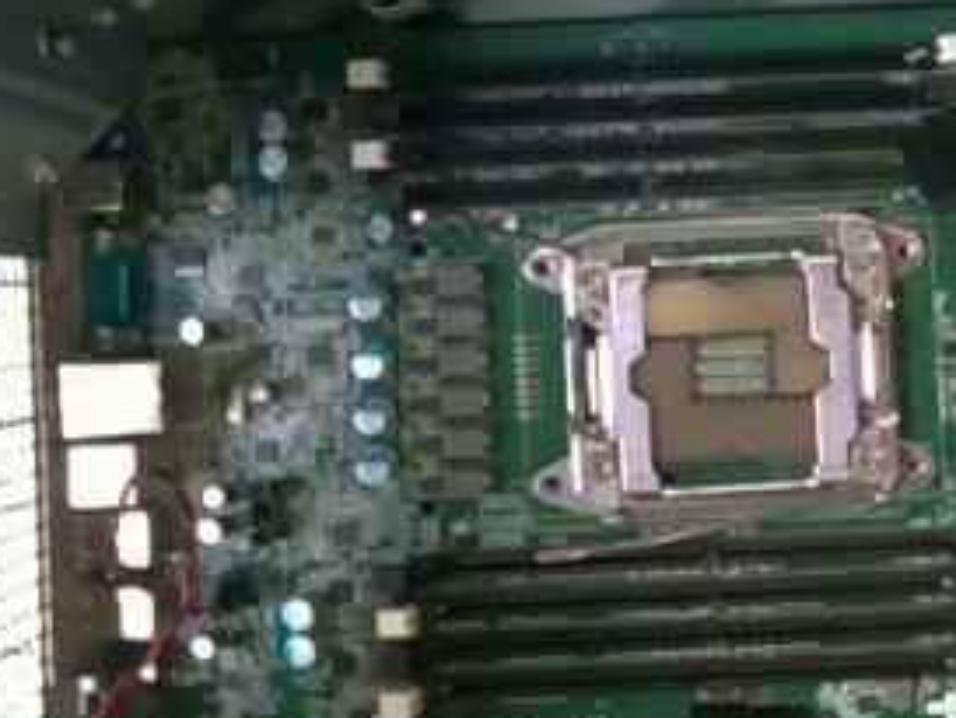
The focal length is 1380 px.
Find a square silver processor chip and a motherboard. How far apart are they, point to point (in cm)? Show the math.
Square silver processor chip: at (726, 341), depth ≈ 35.7 cm
Motherboard: at (600, 404), depth ≈ 35.5 cm
Difference across the image ≈ 3.6 cm
Depth difference = 35.7 - 35.5 = 0.2 cm
Total distance = sqrt(difference across the image^2 + depth difference^2) = sqrt(3.6^2 + 0.2^2) = 3.6 cm
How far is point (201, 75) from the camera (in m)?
0.362
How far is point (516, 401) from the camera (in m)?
0.358
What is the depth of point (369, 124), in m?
0.346
